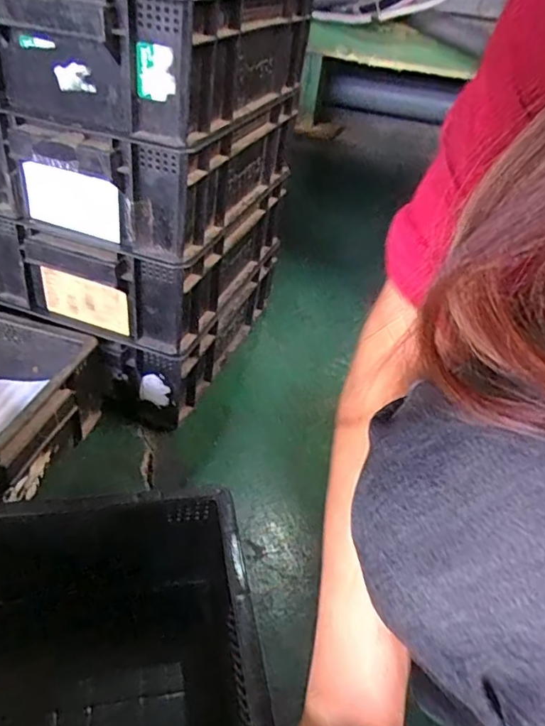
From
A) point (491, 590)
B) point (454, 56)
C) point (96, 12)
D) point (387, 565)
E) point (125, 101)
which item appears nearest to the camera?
point (491, 590)

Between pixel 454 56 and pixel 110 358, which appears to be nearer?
pixel 110 358

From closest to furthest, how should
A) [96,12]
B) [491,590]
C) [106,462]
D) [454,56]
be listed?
[491,590]
[96,12]
[106,462]
[454,56]

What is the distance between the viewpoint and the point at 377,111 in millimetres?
1851

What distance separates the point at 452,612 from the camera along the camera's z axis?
6.58 inches

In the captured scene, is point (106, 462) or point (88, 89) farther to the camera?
point (106, 462)

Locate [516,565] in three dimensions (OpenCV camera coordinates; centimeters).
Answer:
(6.5, 5.4, 15.3)

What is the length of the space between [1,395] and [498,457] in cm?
58.8

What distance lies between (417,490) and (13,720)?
0.382 metres

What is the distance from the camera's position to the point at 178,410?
2.140 ft

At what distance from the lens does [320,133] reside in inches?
68.07

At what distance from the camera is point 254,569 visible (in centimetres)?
52.8

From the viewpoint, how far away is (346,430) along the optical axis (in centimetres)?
34.1

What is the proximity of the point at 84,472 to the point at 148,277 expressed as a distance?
23.1cm

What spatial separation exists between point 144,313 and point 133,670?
32.1 cm

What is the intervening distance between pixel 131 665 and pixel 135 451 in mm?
239

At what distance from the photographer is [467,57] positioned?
1.686 m

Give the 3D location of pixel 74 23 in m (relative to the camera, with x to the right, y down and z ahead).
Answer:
(-0.152, -0.262, 0.411)

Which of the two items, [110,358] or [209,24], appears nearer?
[209,24]

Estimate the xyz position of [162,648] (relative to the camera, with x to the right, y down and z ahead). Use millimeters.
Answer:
(-89, 228, 450)

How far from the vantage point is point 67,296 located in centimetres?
59.1

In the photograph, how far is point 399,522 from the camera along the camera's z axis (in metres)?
0.183

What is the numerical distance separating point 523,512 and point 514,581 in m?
0.018
